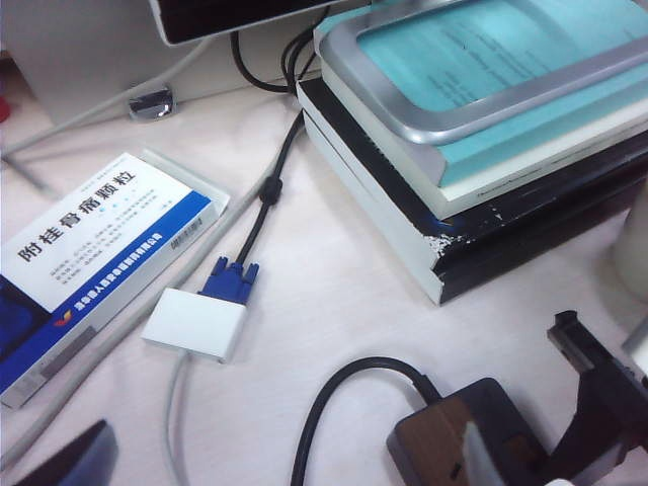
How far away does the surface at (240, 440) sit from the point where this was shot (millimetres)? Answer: roughly 285 millimetres
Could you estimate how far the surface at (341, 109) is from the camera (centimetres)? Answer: roughly 39.1 centimetres
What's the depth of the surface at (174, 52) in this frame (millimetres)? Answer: roughly 424 millimetres
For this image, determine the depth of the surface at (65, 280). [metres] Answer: roughly 0.320 metres
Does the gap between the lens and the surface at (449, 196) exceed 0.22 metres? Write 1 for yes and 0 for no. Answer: 1
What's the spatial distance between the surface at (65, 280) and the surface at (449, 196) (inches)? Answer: roughly 10.6 inches
